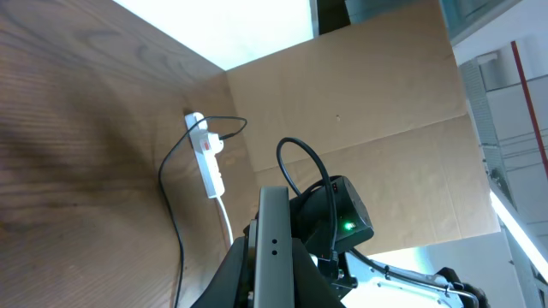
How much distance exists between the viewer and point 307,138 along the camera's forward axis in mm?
1030

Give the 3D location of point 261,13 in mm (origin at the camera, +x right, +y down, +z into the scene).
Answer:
(-39, -369, 724)

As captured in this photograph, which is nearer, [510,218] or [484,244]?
[510,218]

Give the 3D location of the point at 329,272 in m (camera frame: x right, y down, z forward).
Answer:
(0.060, 0.134, 0.314)

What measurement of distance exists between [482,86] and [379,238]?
2.45 m

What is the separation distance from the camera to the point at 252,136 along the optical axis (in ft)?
3.57

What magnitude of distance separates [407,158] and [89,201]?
0.91 m

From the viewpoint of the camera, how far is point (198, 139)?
64.9 centimetres

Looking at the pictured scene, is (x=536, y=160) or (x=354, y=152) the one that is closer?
(x=354, y=152)

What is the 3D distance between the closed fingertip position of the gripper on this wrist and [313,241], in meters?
0.18

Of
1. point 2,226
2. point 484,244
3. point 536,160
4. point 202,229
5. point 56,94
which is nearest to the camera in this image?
point 2,226

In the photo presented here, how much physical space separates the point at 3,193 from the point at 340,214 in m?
0.32

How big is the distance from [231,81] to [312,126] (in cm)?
36.0

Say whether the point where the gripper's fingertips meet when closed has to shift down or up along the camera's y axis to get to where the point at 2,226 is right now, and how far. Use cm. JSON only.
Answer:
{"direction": "down", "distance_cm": 3.2}

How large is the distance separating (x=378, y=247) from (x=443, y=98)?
55.3 cm

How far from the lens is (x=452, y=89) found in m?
0.89

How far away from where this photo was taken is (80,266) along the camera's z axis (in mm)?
311

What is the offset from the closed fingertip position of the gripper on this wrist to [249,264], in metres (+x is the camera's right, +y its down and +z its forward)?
(-0.006, -0.004, -0.020)

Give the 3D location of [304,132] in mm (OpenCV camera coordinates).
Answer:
(103, -83, 1032)

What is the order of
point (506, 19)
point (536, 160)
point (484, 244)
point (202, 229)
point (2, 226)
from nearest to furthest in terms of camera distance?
1. point (2, 226)
2. point (202, 229)
3. point (506, 19)
4. point (536, 160)
5. point (484, 244)

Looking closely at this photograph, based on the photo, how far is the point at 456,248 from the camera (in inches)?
123.81

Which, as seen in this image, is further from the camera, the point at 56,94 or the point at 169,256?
the point at 169,256

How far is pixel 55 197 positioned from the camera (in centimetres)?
30.5

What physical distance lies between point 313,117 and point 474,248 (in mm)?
3195

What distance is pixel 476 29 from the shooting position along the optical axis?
1.69 m

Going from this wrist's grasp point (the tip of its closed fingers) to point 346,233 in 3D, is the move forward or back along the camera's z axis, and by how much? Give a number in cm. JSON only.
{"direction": "forward", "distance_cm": 16.9}

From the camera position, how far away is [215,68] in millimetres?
997
